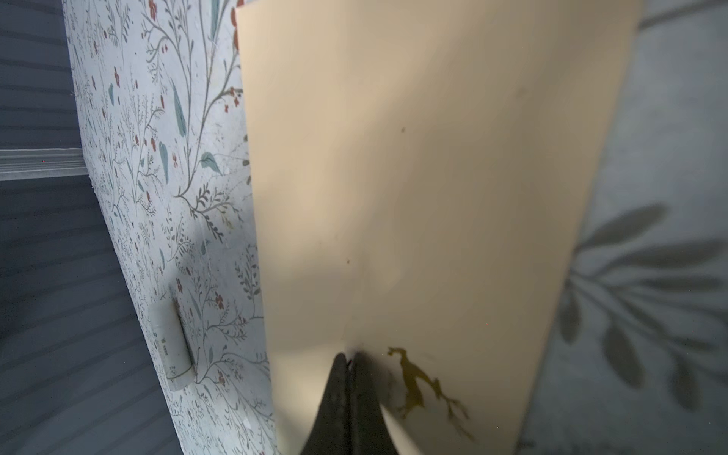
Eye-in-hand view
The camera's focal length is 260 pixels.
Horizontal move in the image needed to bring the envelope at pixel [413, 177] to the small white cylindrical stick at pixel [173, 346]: left.
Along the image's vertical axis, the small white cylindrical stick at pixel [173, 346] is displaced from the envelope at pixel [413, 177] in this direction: down.
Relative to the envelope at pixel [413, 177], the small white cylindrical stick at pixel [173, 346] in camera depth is farther.
